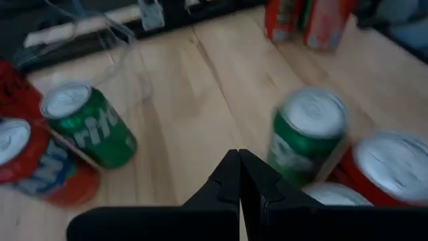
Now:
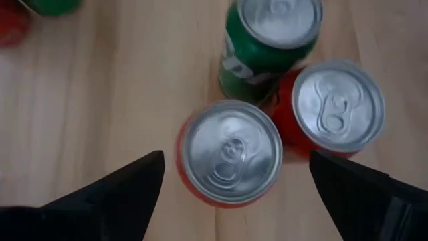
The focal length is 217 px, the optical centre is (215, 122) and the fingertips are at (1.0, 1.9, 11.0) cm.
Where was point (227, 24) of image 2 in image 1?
[275, 130]
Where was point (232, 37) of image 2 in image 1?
[285, 139]
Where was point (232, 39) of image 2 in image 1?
[285, 140]
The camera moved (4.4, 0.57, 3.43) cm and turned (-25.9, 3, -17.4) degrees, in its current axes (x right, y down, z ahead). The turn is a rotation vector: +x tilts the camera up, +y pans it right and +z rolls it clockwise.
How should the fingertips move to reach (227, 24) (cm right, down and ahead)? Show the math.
Same point in image 1: (275, 130)
Lens distortion: small
With the camera's turn undone = (275, 130) rotated by (25.9, -3, 17.4) degrees = (277, 47)
Parallax in x = 277 - 227 = 50 px
Pixels from centre = 277 - 215 = 62 px
Depth = (focal length × move right - pixels from centre × move ahead) / parallax = (217 × 4.4 - 62 × 3.43) / 50 = (954.8 - 212.66) / 50 = 742.14 / 50 = 14.8 cm
Right of the camera = (x - centre x) × depth / focal length = (227 - 215) × 14.8 / 217 = 0.8 cm
Down from the camera = (y - centre y) × depth / focal length = (24 - 122) × 14.8 / 217 = -6.7 cm
Offset = (right, down, depth) - fingertips = (0.8, -6.7, 14.8) - (1.0, 1.9, 11.0) = (-0.2, -8.6, 3.8) cm
Between the fingers? no
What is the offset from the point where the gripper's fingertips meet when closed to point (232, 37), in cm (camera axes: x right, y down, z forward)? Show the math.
Same point in image 1: (285, 139)
Lens distortion: small
With the camera's turn undone = (285, 139) rotated by (25.9, -3, 17.4) degrees = (282, 59)
Parallax in x = 282 - 232 = 50 px
Pixels from centre = 282 - 215 = 67 px
Depth = (focal length × move right - pixels from centre × move ahead) / parallax = (217 × 4.4 - 67 × 3.43) / 50 = (954.8 - 229.81) / 50 = 724.99 / 50 = 14.5 cm
Right of the camera = (x - centre x) × depth / focal length = (232 - 215) × 14.5 / 217 = 1.1 cm
Down from the camera = (y - centre y) × depth / focal length = (37 - 122) × 14.5 / 217 = -5.7 cm
Offset = (right, down, depth) - fingertips = (1.1, -5.7, 14.5) - (1.0, 1.9, 11.0) = (0.1, -7.6, 3.5) cm
Between the fingers? no
